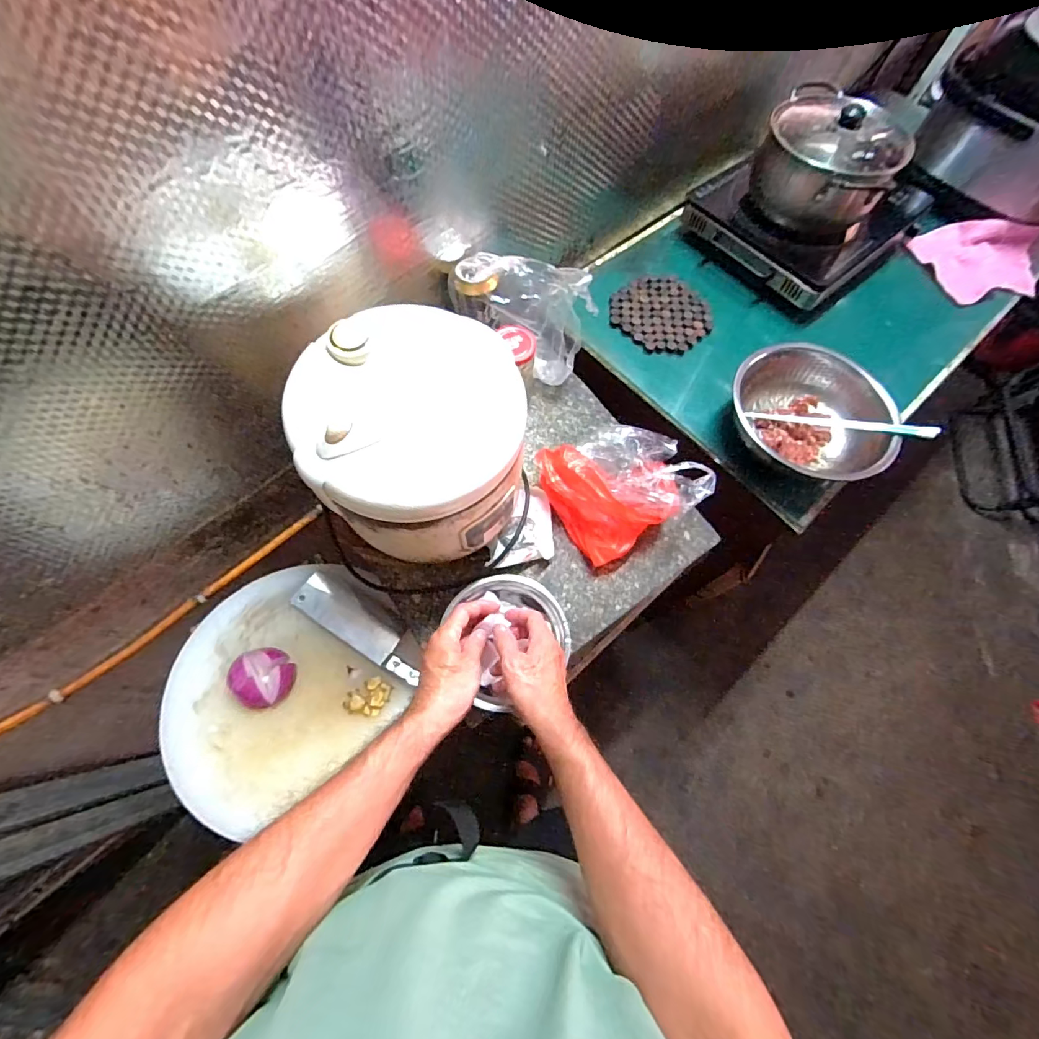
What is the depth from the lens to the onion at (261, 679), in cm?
63.7
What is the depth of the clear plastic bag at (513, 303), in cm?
69.4
